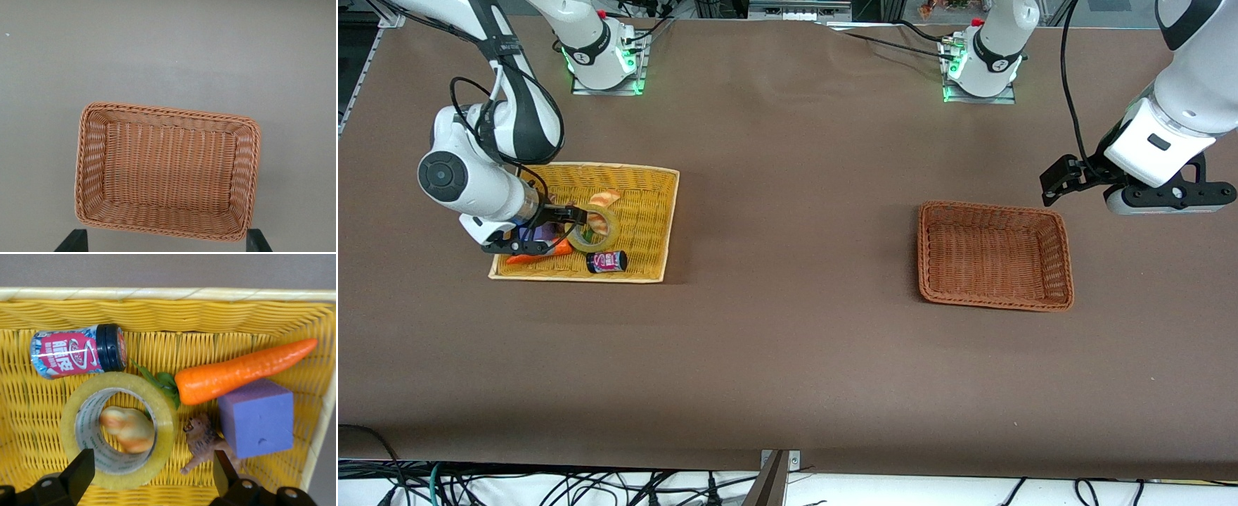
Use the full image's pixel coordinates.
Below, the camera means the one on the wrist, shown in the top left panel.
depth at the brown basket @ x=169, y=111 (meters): 0.49
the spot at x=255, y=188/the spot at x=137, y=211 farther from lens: spot at x=137, y=211
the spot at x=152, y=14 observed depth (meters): 0.57
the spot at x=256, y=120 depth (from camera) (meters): 0.56
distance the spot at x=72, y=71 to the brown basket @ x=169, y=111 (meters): 0.25
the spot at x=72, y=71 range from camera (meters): 0.59
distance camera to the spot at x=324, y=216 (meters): 0.56
